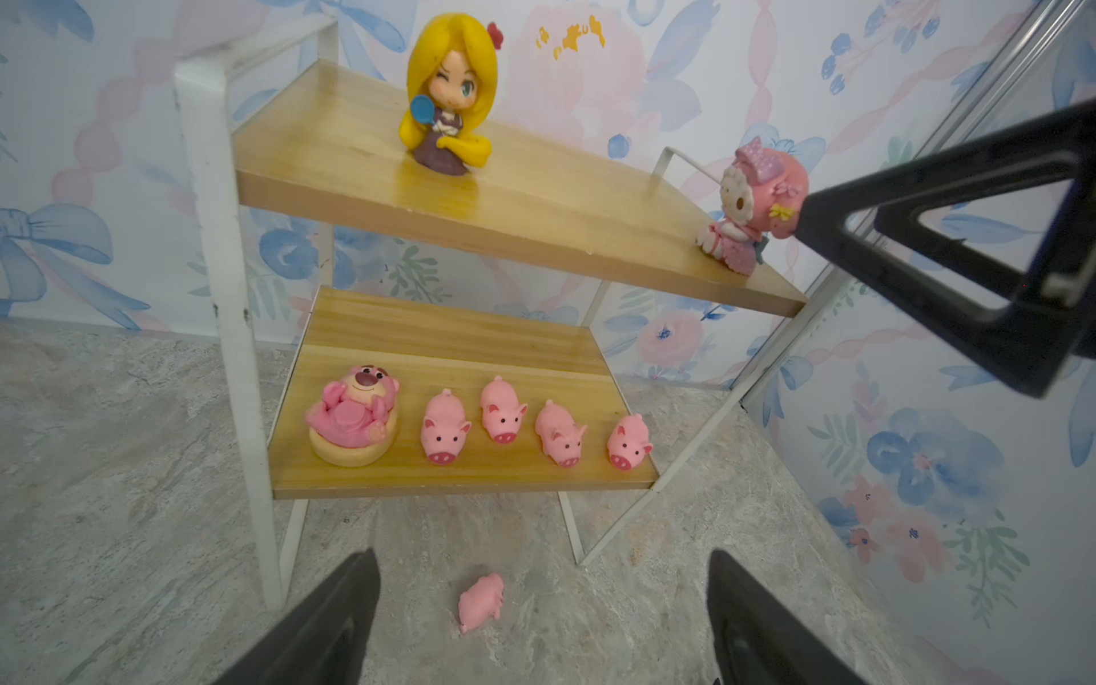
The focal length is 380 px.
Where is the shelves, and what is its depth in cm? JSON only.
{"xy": [532, 194], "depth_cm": 20.2}
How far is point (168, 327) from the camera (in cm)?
47.2
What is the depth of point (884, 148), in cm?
56.6
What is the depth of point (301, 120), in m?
0.17
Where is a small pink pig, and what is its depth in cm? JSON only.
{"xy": [483, 601], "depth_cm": 33.9}
